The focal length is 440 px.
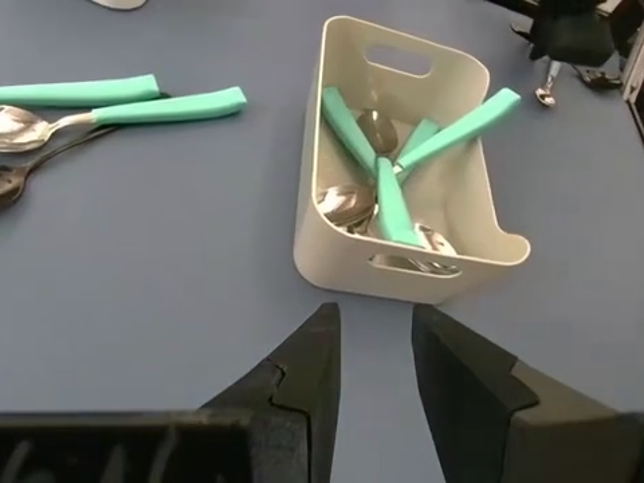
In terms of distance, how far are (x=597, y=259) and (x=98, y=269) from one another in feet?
1.337

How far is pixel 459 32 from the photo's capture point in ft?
1.683

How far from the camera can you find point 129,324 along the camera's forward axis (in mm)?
252

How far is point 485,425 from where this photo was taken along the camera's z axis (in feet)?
0.212

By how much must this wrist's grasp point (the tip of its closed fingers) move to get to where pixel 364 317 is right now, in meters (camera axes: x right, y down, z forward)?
(0.015, 0.031, 0.186)

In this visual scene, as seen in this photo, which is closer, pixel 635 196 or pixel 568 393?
pixel 568 393

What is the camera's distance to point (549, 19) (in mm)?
458

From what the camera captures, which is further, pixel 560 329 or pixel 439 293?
pixel 560 329

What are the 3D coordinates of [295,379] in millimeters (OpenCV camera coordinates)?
(-4, 21, 67)

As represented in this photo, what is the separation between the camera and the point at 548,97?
488 millimetres

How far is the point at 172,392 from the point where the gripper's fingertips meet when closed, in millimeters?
175

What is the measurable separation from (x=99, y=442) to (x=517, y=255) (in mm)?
260

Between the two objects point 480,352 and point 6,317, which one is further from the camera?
point 6,317

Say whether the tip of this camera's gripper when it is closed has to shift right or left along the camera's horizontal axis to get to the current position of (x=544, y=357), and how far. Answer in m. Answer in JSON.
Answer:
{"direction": "right", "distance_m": 0.153}

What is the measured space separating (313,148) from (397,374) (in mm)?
154

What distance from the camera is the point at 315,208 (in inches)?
9.00

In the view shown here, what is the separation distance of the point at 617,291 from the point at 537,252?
84 millimetres

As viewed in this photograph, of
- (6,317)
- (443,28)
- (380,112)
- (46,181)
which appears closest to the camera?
(6,317)

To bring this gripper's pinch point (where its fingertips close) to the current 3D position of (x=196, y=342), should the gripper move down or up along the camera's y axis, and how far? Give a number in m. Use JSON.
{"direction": "down", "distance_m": 0.039}

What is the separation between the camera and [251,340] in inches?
10.49

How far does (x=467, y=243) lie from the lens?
0.319 meters

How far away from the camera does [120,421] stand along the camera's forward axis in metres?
0.036

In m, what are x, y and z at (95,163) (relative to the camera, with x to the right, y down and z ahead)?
(-0.152, -0.053, 0.298)

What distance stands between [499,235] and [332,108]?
0.549 ft

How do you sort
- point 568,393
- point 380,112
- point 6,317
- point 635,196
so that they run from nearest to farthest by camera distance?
point 568,393, point 6,317, point 380,112, point 635,196

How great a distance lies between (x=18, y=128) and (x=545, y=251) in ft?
1.339

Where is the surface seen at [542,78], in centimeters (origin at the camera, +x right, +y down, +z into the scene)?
(26.9, -19.8, 51.7)
